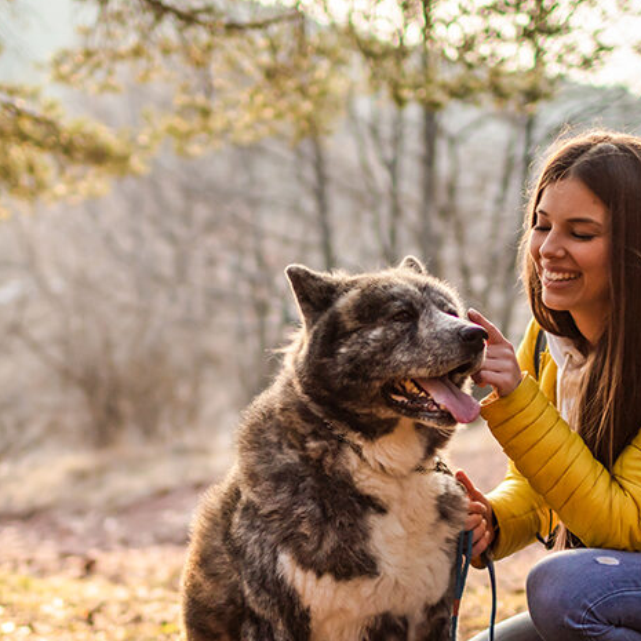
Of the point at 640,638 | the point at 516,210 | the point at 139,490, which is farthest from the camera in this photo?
the point at 516,210

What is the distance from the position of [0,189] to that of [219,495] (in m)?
7.35

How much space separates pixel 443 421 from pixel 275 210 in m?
27.6

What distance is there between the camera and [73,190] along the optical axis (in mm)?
10679

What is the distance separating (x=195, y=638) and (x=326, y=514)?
0.80 metres

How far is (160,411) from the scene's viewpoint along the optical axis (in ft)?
81.2

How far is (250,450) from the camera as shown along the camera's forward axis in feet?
11.7

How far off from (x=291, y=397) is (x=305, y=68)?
6214mm

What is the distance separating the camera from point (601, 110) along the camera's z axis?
1126 centimetres

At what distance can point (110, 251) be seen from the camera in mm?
30258

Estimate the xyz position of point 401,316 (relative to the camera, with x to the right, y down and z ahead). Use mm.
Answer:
(279, -12, 3445)

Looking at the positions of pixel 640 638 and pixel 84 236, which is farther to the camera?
pixel 84 236

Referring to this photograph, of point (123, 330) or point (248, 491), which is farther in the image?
point (123, 330)

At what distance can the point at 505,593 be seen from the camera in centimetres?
750

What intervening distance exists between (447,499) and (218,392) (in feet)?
88.3

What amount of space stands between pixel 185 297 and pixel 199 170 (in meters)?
3.96

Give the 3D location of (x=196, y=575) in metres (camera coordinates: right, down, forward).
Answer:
(-0.47, 0.96, 3.65)

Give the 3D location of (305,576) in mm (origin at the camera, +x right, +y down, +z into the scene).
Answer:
(-50, 848, 3232)

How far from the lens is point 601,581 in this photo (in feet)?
10.3

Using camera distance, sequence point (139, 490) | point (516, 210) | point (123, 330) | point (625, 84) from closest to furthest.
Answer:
point (625, 84)
point (139, 490)
point (516, 210)
point (123, 330)

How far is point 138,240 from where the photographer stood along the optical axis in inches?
1209

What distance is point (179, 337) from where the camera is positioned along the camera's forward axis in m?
28.6

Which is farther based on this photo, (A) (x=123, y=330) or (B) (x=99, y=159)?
(A) (x=123, y=330)
